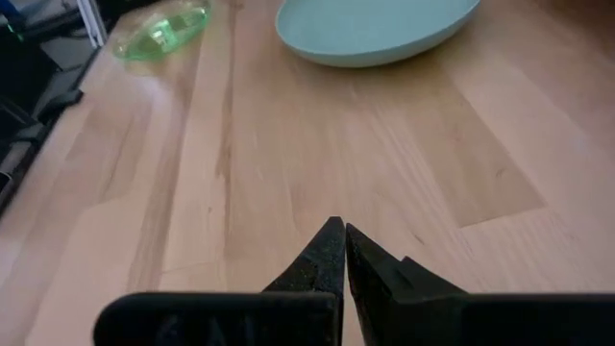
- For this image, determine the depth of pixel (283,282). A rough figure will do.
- Approximately 6 cm
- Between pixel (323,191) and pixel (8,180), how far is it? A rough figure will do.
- Approximately 32 cm
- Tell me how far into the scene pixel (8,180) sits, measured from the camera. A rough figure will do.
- Approximately 30 cm
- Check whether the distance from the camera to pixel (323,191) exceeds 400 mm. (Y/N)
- N
